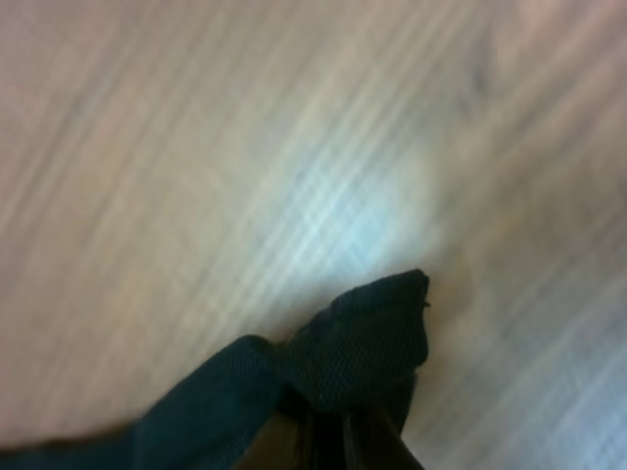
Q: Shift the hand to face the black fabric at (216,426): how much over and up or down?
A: left: 3.5 cm, then down: 4.2 cm
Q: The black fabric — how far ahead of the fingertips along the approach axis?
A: 2.5 cm
